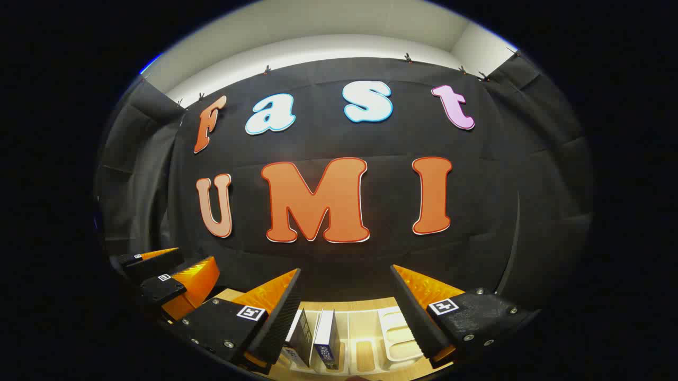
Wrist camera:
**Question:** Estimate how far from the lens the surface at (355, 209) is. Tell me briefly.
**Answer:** About 52.1 cm.

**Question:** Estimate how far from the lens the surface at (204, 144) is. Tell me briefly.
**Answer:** About 57.6 cm.

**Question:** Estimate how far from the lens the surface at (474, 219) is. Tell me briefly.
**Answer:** About 52.1 cm.

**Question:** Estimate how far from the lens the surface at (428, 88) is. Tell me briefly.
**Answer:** About 53.4 cm.

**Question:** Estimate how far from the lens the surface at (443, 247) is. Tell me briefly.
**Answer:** About 53.4 cm.

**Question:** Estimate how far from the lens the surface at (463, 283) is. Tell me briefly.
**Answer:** About 55.5 cm.

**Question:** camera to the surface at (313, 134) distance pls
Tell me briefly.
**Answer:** I'd estimate 55.3 cm.

